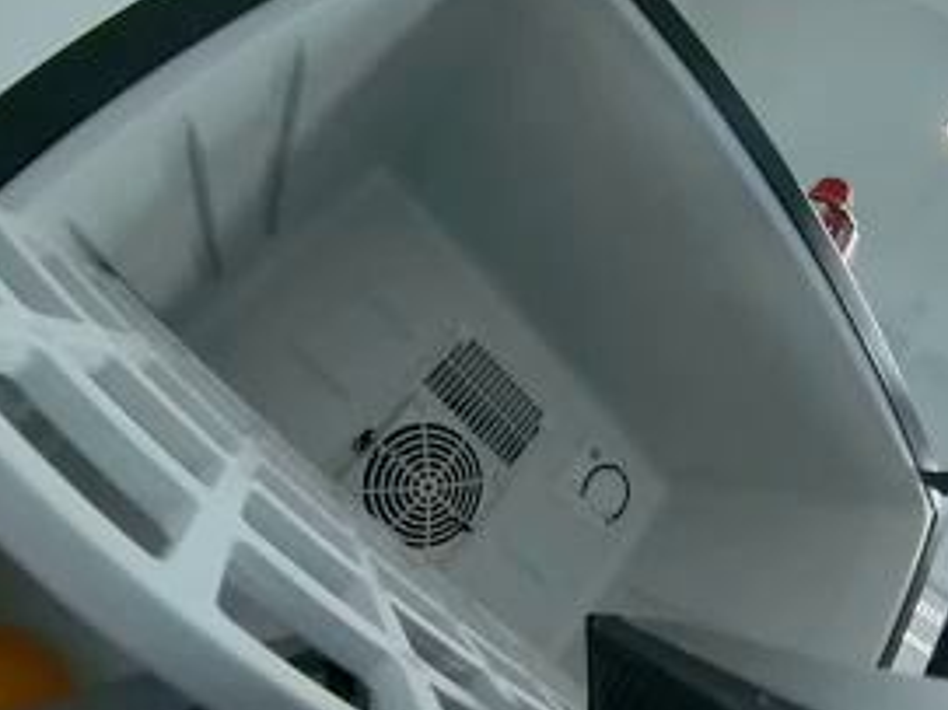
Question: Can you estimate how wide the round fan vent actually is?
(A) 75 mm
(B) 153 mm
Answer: A

